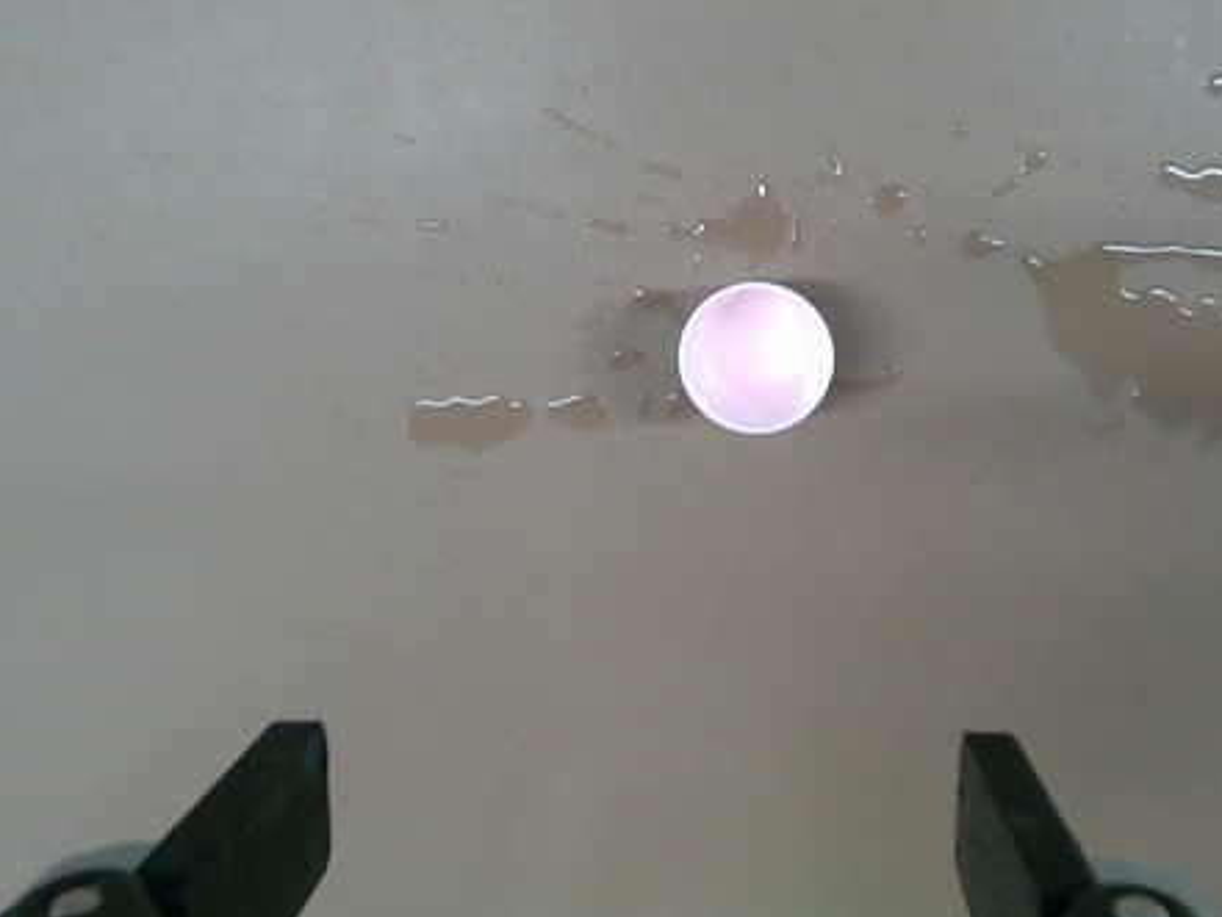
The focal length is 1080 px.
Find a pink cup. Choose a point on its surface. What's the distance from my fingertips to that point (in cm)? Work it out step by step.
Where the fingertips would meet: pixel (645, 791), depth ≈ 16.4 cm
Pink cup: pixel (755, 347), depth ≈ 56.9 cm
Forward = object depth − fingertip depth = 56.9 − 16.4 = 40.5 cm
Right of the fingertips ≈ 3.3 cm
Down from the fingertips ≈ -8.2 cm
Distance = √(forward² + right² + down²) = √(40.5² + 3.3² + (-8.2)²) = 41.5 cm
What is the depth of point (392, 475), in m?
0.641
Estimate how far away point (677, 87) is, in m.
0.589
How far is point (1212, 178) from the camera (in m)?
0.597
